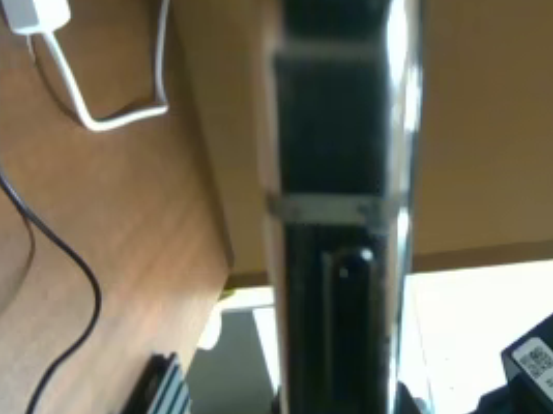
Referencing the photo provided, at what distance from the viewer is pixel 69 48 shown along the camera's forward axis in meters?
0.601

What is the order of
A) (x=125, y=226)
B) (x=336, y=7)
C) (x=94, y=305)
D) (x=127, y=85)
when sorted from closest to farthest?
(x=336, y=7)
(x=94, y=305)
(x=125, y=226)
(x=127, y=85)

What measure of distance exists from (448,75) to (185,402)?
0.500 meters

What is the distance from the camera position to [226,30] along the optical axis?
0.912 metres

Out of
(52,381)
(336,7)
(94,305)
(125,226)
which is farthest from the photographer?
(125,226)

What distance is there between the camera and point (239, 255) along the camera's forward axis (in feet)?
3.318

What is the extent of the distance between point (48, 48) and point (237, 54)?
386mm

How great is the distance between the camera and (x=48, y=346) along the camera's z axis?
50.6 cm

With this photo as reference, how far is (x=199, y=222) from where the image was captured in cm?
88.6

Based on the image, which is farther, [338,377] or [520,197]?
[520,197]

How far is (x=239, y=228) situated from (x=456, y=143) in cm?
33.8

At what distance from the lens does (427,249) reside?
3.086 feet

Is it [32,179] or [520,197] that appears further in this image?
[520,197]

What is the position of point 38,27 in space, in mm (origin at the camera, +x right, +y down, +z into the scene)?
(-176, -134, 519)

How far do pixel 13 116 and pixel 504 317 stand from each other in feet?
7.434

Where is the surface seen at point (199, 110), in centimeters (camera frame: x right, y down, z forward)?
(-10.4, -13.5, 95.3)

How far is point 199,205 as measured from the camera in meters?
0.896

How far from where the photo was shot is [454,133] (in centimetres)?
86.9

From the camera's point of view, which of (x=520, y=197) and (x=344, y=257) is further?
(x=520, y=197)

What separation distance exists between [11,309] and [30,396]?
6.0cm

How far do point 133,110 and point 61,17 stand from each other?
175 millimetres

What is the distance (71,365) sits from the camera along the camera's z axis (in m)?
0.535

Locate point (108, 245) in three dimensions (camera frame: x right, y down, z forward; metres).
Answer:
(-0.147, 0.033, 0.625)
